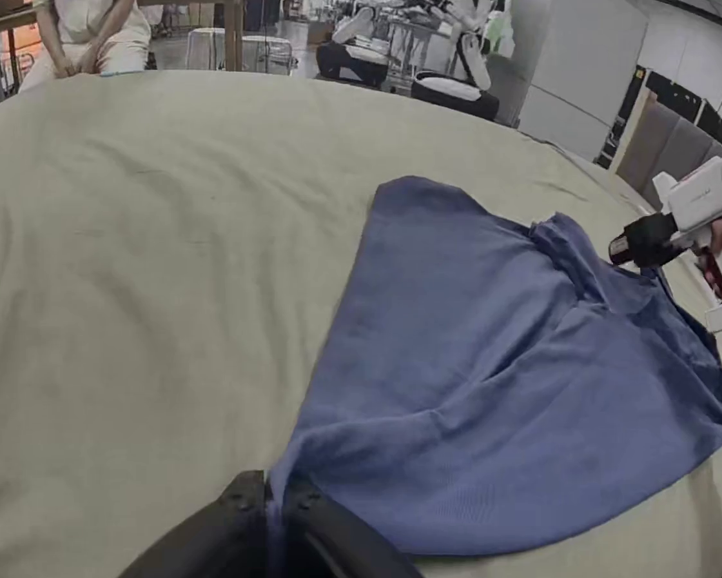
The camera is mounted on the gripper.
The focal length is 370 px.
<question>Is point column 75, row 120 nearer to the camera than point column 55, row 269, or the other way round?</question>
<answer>For point column 55, row 269 versus point column 75, row 120, closer to the camera is point column 55, row 269.</answer>
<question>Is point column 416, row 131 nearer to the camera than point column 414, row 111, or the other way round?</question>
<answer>For point column 414, row 111 versus point column 416, row 131, closer to the camera is point column 416, row 131.</answer>
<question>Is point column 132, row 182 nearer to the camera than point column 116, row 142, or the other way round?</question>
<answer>For point column 116, row 142 versus point column 132, row 182, closer to the camera is point column 132, row 182.</answer>
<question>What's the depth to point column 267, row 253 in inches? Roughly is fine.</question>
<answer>In camera coordinates, point column 267, row 253 has a depth of 12 inches.</answer>
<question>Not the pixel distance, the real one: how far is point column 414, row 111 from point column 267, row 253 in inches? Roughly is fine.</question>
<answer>Straight-line distance, point column 414, row 111 to point column 267, row 253: 29 inches.</answer>
